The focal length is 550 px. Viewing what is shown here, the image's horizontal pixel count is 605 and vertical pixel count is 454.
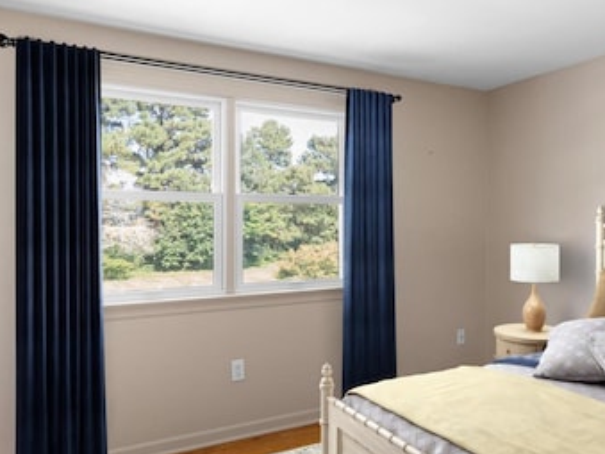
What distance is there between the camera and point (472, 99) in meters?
4.26

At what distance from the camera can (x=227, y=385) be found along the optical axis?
11.4 feet

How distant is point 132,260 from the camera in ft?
10.9

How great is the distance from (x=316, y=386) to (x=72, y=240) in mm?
1772

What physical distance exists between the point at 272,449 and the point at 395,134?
228 cm

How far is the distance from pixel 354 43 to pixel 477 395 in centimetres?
219

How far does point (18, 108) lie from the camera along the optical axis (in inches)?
115

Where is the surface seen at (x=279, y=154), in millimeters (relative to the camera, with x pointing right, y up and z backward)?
(-139, 482, -3686)

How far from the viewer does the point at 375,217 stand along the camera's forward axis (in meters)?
3.77

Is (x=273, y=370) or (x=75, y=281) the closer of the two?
(x=75, y=281)

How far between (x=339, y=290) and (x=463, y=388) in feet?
5.65

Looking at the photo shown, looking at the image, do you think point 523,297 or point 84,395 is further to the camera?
point 523,297

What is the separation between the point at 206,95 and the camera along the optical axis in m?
3.39

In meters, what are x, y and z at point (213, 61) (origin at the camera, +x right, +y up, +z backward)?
(-0.53, 1.00, -3.40)

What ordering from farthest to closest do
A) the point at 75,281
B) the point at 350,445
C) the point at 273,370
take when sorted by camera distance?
the point at 273,370, the point at 75,281, the point at 350,445

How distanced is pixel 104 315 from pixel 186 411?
0.76 metres

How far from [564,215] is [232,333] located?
236cm

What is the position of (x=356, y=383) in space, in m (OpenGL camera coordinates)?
(0.38, -1.07, -3.73)

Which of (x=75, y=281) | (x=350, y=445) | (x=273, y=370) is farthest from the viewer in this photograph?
(x=273, y=370)

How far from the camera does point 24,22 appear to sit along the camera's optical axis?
9.81 ft

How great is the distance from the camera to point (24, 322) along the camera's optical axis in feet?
9.54

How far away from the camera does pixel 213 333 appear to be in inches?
135

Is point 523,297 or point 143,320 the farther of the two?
point 523,297
